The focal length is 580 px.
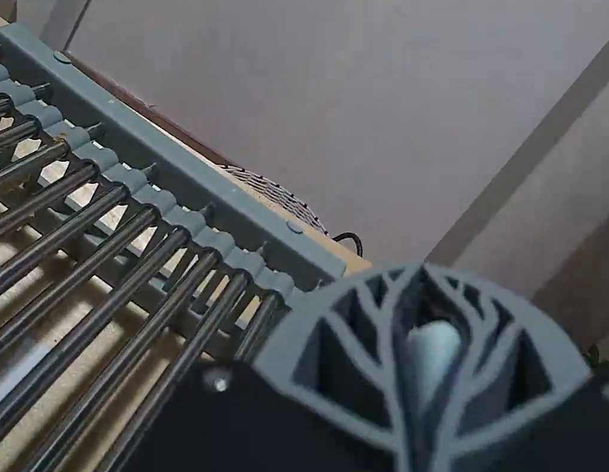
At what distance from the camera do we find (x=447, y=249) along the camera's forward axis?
76.86 inches

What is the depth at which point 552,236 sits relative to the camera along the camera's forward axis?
1.854 meters

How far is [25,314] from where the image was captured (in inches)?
8.15

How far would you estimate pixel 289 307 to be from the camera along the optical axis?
10.88 inches

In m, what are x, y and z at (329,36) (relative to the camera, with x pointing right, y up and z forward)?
(0.057, 0.576, 1.663)

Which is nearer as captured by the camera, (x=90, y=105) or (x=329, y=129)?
(x=90, y=105)

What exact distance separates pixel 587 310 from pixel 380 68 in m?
1.185

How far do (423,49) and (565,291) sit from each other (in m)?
1.055

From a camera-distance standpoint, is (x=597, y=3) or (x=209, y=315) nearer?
(x=209, y=315)

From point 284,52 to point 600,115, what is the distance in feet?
3.272

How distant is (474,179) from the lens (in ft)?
5.225

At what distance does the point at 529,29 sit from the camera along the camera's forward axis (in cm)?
135.0

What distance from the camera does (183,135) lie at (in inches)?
75.11

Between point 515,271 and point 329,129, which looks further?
point 515,271

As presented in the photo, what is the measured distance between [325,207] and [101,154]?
146.0 centimetres

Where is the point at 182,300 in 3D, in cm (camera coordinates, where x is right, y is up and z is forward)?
(-4.9, -2.6, 24.9)

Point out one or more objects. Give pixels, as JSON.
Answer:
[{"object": "knife", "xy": [432, 345]}]

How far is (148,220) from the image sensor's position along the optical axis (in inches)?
10.60
